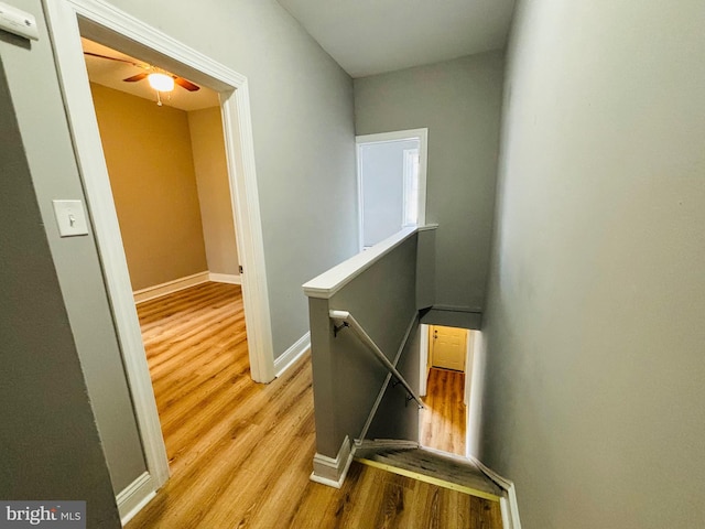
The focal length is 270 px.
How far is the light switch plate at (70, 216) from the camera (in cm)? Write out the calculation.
Edge pixels: (70, 199), (70, 236)
Actual span ≈ 13.1 cm
Span in pixels = 236 - 199 = 37 px
Depth = focal length × actual span / span in pixels = 270 × 13.1 / 37 = 95.6 cm
